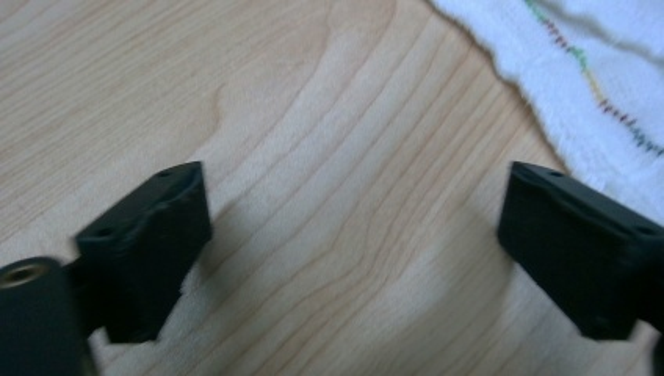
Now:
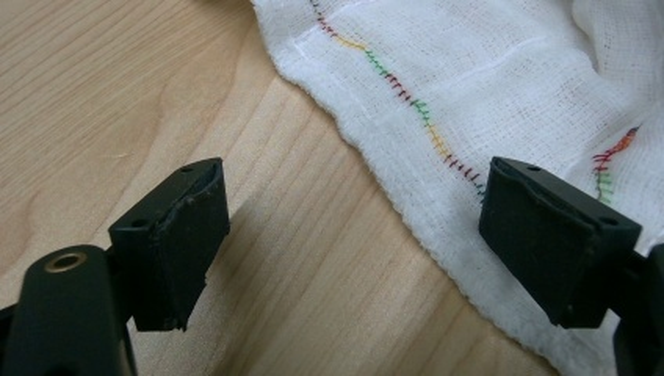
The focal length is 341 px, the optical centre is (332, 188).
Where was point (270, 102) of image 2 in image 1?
[430, 34]
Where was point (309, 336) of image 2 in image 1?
[469, 238]
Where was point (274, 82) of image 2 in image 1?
[433, 17]
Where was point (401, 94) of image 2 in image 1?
[558, 40]
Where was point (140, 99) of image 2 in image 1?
[309, 16]
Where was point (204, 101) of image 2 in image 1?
[368, 25]
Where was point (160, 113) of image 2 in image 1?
[328, 30]
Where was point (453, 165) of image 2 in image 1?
[608, 110]
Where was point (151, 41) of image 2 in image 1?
out of view
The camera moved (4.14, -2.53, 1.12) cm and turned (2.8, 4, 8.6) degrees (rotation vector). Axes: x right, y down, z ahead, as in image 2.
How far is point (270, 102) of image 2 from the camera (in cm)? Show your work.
In image 1: (430, 34)
Lens distortion: small
With the camera's turn undone = (430, 34) rotated by (-2.8, -4, -8.6) degrees = (381, 45)
Disparity in x = 381 - 270 = 111 px
Pixels from centre = 381 - 332 = 49 px
Depth = (focal length * move right - pixels from centre * move ahead) / disparity = (341 * 4.14 - 49 * 1.12) / 111 = (1411.74 - 54.88) / 111 = 1356.86 / 111 = 12.2 cm
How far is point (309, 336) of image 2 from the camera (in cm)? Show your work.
In image 1: (469, 238)
Lens distortion: small
With the camera's turn undone = (469, 238) rotated by (-2.8, -4, -8.6) degrees = (450, 235)
Disparity in x = 450 - 309 = 141 px
Pixels from centre = 450 - 332 = 118 px
Depth = (focal length * move right - pixels from centre * move ahead) / disparity = (341 * 4.14 - 118 * 1.12) / 141 = (1411.74 - 132.16) / 141 = 1279.58 / 141 = 9.1 cm
